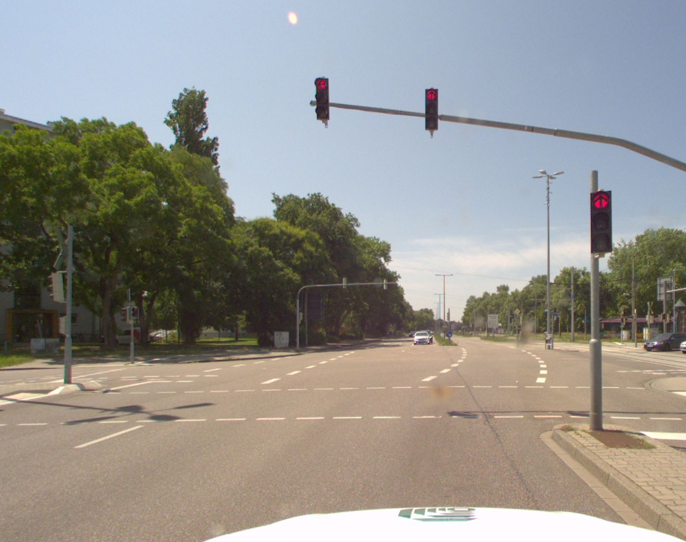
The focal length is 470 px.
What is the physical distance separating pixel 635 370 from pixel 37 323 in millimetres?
60308

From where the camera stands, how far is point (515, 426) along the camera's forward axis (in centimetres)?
671

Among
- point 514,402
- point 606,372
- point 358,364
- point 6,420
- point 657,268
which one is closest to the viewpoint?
point 514,402

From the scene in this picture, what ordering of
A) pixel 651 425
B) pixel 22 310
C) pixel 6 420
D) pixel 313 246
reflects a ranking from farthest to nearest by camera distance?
pixel 22 310
pixel 313 246
pixel 6 420
pixel 651 425

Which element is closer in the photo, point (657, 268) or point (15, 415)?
point (15, 415)

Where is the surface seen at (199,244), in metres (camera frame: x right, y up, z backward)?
(-10.34, 1.76, -38.56)

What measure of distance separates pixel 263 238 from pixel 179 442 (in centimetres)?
3706

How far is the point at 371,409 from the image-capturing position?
8.87m

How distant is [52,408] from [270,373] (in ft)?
26.3

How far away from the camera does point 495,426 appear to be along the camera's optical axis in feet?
22.3

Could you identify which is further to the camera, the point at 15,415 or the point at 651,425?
the point at 15,415

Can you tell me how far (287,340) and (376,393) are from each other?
33596mm

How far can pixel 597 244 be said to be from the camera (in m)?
5.79

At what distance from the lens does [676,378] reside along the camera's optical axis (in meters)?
13.4

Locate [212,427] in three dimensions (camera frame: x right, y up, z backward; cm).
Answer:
(-202, -249, -779)

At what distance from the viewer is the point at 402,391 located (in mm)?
11282

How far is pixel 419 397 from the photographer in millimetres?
10200

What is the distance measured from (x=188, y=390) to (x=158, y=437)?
251 inches

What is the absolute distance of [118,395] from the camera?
13.0m

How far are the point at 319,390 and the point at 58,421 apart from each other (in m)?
5.26

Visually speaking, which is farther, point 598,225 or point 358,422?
point 358,422

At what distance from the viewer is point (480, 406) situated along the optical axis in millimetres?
8606

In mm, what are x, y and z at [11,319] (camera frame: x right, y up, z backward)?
(-32199, -5185, -53863)
